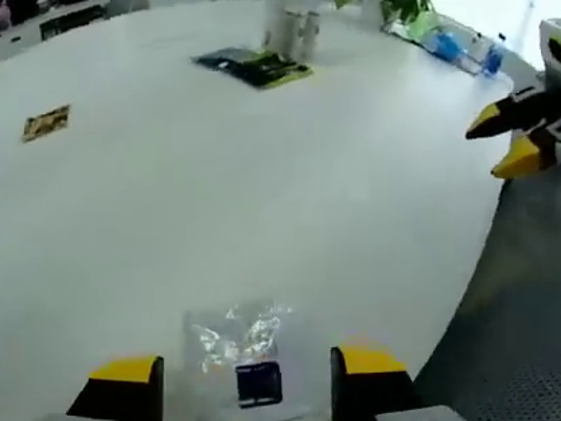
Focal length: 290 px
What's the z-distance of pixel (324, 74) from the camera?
38.5 cm.
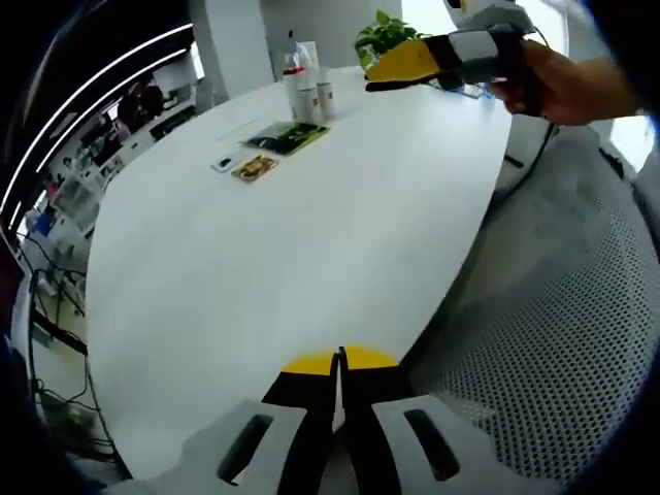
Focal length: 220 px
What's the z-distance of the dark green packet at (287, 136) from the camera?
36.7 cm.
